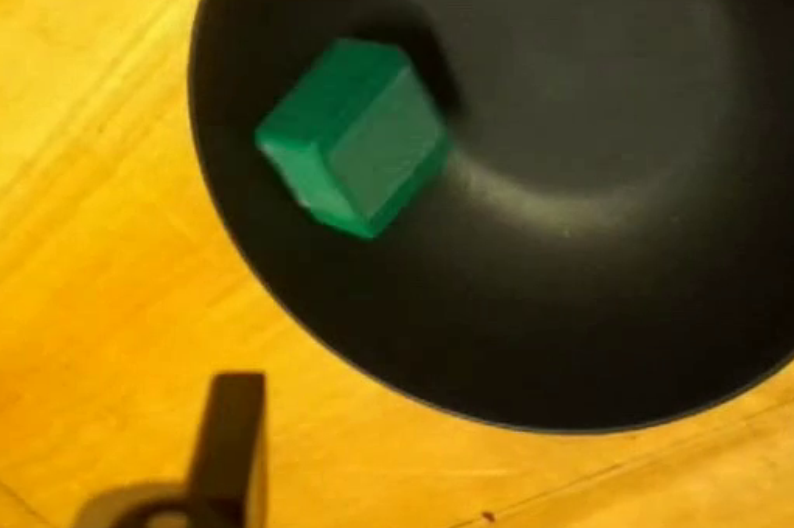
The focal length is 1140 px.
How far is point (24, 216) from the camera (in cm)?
44.2
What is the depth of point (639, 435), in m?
0.403
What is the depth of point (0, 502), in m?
0.580
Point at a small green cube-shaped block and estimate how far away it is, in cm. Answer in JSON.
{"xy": [358, 142], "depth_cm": 30.8}
